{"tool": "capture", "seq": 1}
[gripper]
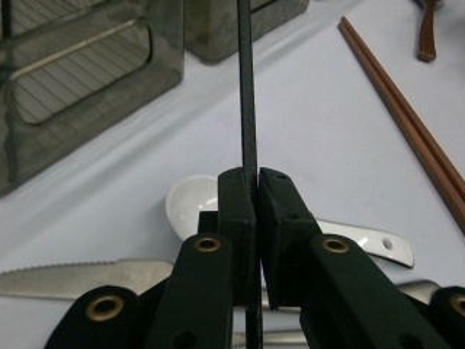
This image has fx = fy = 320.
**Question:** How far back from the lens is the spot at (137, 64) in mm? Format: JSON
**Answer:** {"answer_mm": 187}

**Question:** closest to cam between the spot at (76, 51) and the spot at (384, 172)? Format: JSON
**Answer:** {"answer": "spot at (76, 51)"}

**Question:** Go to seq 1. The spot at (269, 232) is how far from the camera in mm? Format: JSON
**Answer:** {"answer_mm": 79}

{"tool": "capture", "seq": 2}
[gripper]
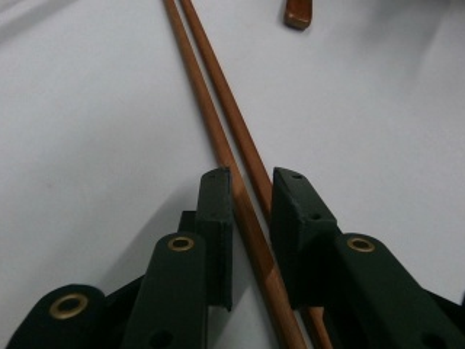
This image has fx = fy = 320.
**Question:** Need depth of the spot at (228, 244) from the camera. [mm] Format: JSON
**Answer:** {"answer_mm": 71}

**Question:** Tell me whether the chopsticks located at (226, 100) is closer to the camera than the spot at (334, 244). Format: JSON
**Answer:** {"answer": false}

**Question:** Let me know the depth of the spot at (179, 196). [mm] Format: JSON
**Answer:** {"answer_mm": 117}

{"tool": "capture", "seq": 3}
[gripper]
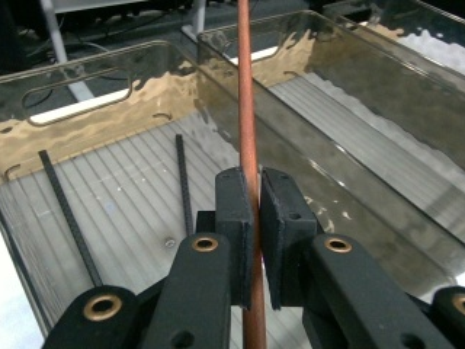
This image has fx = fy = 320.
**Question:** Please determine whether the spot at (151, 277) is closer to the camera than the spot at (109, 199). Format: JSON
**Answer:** {"answer": true}

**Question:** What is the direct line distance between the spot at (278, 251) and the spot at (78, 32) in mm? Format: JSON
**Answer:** {"answer_mm": 1893}

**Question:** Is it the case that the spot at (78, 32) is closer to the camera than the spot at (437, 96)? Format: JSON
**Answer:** {"answer": false}

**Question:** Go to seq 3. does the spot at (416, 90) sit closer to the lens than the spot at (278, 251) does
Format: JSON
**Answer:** {"answer": false}

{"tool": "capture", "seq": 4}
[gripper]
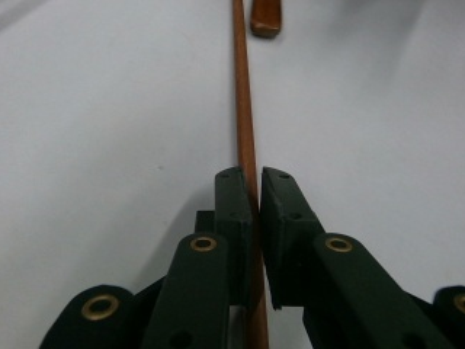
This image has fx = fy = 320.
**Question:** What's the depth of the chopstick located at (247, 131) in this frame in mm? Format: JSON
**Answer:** {"answer_mm": 129}

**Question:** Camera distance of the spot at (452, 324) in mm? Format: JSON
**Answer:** {"answer_mm": 53}

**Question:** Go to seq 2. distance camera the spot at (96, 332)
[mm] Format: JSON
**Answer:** {"answer_mm": 50}

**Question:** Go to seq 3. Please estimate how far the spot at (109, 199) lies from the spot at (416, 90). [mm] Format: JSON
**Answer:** {"answer_mm": 294}

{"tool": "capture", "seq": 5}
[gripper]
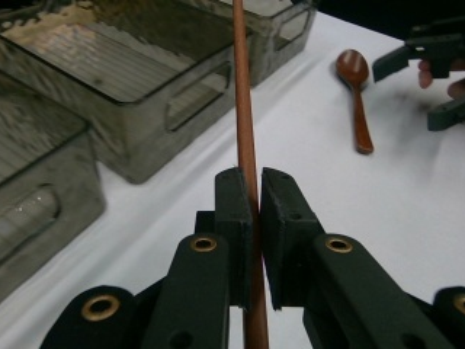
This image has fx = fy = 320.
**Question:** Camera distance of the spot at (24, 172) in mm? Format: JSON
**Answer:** {"answer_mm": 143}

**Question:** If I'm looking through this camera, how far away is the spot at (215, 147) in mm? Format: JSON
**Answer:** {"answer_mm": 283}

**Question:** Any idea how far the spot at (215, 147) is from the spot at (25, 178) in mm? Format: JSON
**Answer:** {"answer_mm": 163}

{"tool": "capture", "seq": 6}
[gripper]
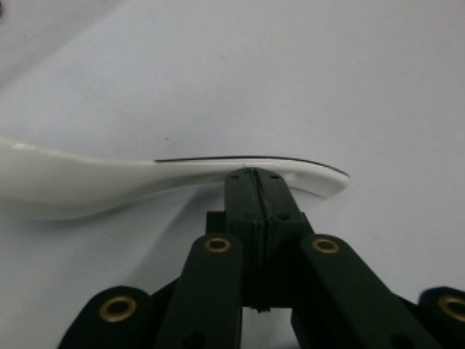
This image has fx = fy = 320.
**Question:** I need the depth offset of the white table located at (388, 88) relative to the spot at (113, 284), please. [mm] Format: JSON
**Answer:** {"answer_mm": 55}

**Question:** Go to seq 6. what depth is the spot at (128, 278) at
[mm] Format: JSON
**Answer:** {"answer_mm": 103}

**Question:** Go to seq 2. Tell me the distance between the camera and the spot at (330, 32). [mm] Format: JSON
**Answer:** {"answer_mm": 183}

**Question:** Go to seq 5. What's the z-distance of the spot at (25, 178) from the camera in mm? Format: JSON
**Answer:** {"answer_mm": 145}

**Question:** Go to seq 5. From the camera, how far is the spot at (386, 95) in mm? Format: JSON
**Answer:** {"answer_mm": 386}

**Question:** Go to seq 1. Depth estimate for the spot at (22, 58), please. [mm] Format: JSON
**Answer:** {"answer_mm": 129}

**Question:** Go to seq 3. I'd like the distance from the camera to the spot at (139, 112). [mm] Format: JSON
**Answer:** {"answer_mm": 285}

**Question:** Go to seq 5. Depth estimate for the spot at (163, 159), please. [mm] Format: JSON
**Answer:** {"answer_mm": 250}

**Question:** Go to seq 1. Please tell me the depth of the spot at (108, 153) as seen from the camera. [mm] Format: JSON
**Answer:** {"answer_mm": 191}

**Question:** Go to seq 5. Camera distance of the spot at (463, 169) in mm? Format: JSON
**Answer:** {"answer_mm": 313}

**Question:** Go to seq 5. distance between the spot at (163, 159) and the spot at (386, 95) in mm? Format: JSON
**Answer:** {"answer_mm": 289}

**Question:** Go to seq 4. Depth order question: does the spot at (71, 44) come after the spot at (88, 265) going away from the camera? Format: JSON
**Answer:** {"answer": true}

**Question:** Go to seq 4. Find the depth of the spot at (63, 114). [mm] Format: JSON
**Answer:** {"answer_mm": 125}

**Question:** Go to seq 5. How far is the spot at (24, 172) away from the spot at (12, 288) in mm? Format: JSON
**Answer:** {"answer_mm": 79}

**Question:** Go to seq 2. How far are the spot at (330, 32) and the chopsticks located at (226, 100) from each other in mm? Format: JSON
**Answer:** {"answer_mm": 91}

